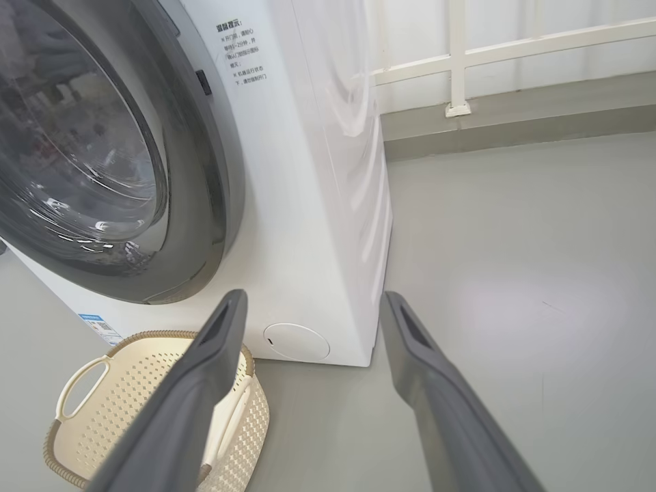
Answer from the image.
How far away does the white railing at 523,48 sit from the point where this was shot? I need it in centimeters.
89.8 cm.

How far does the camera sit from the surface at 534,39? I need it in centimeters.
89.1 cm.

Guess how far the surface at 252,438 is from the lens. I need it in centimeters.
42.4 cm.

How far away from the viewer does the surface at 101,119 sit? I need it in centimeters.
33.4 cm.

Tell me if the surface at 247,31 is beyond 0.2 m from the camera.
Yes.

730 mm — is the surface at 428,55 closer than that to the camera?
No.

